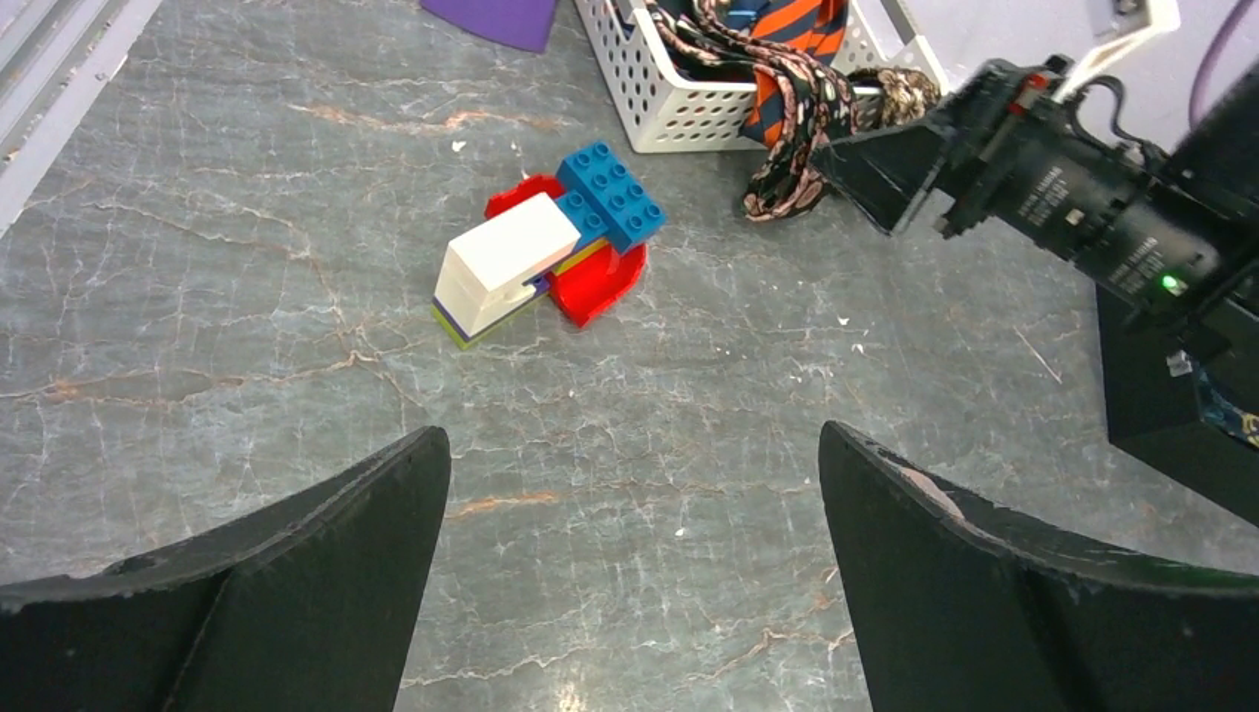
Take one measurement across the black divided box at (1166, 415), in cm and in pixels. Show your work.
Real span ≈ 7.7 cm
Edges: (1123, 450), (1196, 392)
Span in the image = sqrt((1196 - 1123)^2 + (450 - 392)^2) = 93 px
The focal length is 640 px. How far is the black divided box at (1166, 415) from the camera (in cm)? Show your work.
Distance = focal length * real span / span in the image = 640 * 7.7 / 93 = 53.0 cm
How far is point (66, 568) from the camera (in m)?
0.27
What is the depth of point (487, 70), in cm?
45.7
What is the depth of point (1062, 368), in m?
0.60
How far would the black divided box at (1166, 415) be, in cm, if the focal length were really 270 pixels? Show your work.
Distance = focal length * real span / span in the image = 270 * 7.7 / 93 = 22.4 cm
